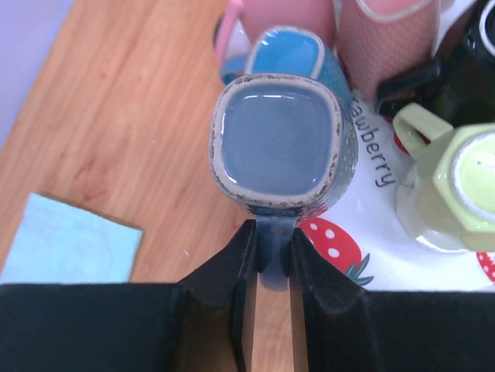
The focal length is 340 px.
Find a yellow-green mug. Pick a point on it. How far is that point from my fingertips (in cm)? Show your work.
Where the fingertips would meet: pixel (274, 231), depth ≈ 14.9 cm
Yellow-green mug: pixel (479, 193), depth ≈ 17.3 cm
Forward = object depth - fingertip depth = 17.3 - 14.9 = 2.4 cm
Right of the fingertips ≈ 10.6 cm
Down from the fingertips ≈ -1.7 cm
Total distance = sqrt(forward^2 + right^2 + down^2) = sqrt(2.4^2 + 10.6^2 + (-1.7)^2) = 11.0 cm
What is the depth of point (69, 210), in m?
0.362
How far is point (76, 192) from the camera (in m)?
0.376
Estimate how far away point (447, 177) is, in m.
0.178
